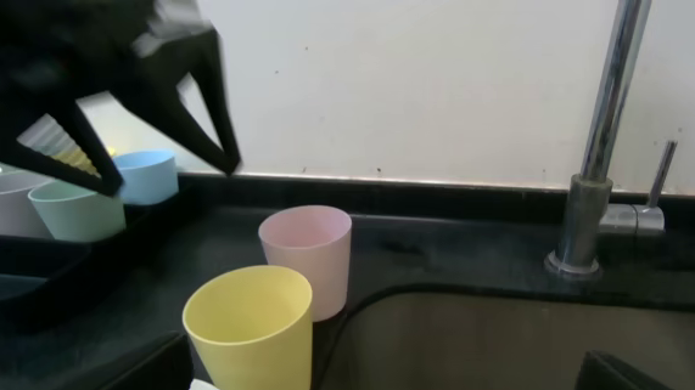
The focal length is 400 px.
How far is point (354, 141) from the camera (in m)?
0.51
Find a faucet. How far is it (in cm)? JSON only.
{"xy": [600, 145], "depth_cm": 36.8}
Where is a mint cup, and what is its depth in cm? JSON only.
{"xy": [79, 209], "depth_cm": 39.4}
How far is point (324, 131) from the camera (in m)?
0.51
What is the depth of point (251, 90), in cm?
49.6
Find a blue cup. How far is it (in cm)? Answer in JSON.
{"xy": [150, 174], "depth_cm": 47.7}
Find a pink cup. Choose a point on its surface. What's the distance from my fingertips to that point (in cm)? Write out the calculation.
Where the fingertips would meet: at (385, 363), depth ≈ 9.7 cm
Pink cup: at (306, 263), depth ≈ 30.8 cm
Forward = object depth − fingertip depth = 30.8 − 9.7 = 21.1 cm
Right of the fingertips ≈ -6.0 cm
Down from the fingertips ≈ -0.3 cm
Straight-line distance = √(forward² + right² + down²) = √(21.1² + (-6.0)² + (-0.3)²) = 21.9 cm
